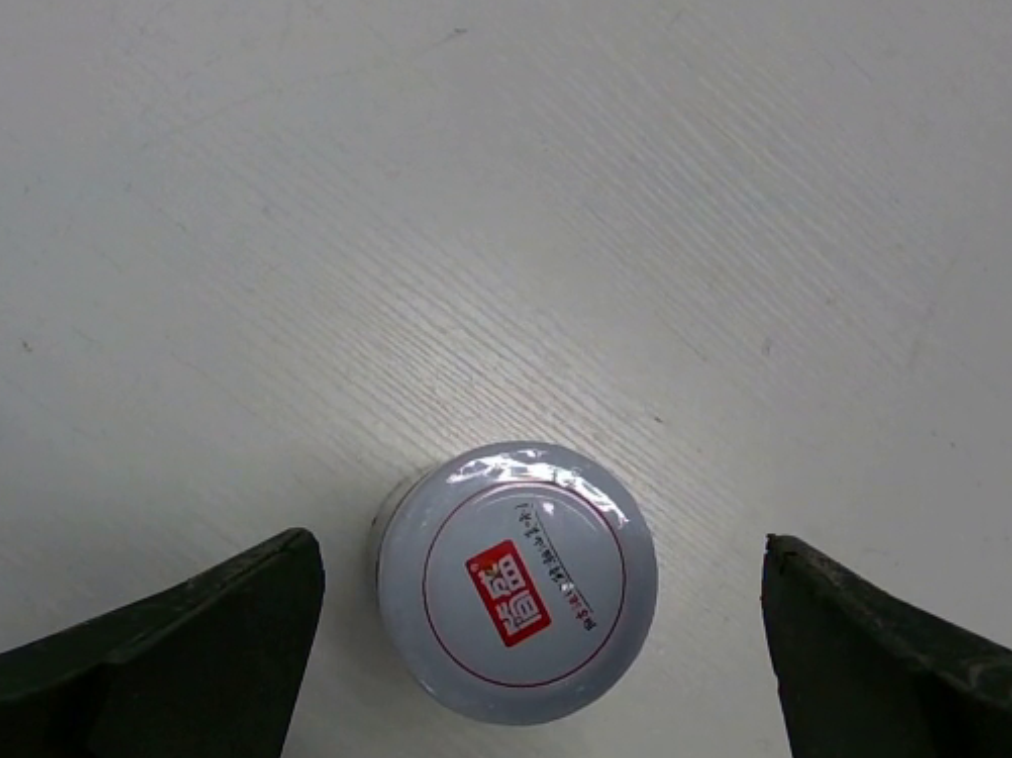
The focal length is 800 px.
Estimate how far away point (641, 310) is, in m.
0.28
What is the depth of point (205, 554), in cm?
23.8
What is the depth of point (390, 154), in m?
0.26
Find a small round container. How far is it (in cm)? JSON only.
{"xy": [516, 564], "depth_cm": 16.7}
